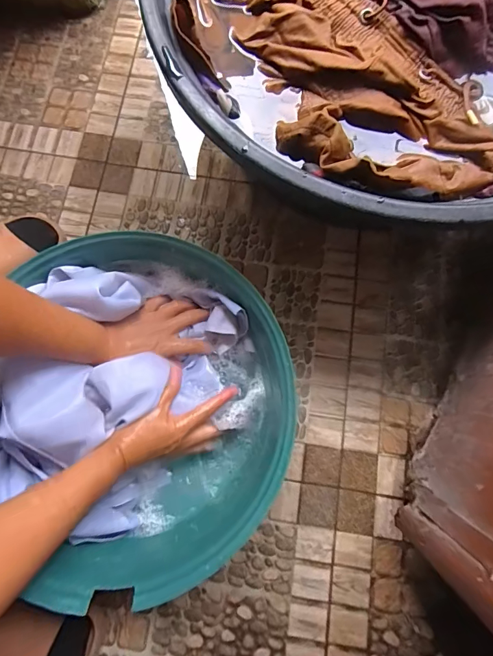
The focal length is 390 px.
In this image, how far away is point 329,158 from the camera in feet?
1.135

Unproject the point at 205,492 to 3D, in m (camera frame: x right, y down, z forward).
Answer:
(-0.050, 0.191, 0.523)

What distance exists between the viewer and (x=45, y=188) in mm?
578

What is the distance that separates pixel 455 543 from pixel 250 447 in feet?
0.788

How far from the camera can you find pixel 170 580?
0.419 meters

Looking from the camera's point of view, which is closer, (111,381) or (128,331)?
(111,381)

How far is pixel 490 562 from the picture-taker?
0.309 metres

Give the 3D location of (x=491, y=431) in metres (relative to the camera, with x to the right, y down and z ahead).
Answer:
(0.225, 0.089, 0.381)

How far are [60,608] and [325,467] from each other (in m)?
0.310

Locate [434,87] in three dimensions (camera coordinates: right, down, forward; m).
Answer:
(0.192, -0.249, 0.362)

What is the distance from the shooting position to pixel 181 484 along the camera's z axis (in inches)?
20.72

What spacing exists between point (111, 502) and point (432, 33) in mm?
623

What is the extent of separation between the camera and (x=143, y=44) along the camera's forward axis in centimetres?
60.0

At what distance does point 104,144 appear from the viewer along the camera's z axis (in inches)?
22.97

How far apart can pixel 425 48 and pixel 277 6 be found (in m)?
0.160

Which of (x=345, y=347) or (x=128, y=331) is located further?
(x=345, y=347)

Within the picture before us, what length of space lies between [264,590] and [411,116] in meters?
0.557

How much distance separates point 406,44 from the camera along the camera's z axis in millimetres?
357

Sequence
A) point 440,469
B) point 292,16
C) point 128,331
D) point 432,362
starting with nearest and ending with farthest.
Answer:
point 292,16
point 440,469
point 128,331
point 432,362

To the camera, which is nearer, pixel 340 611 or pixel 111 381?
pixel 111 381

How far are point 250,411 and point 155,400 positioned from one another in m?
0.124

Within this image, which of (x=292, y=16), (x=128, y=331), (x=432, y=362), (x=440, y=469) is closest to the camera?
(x=292, y=16)

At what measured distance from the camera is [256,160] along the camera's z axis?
322 millimetres
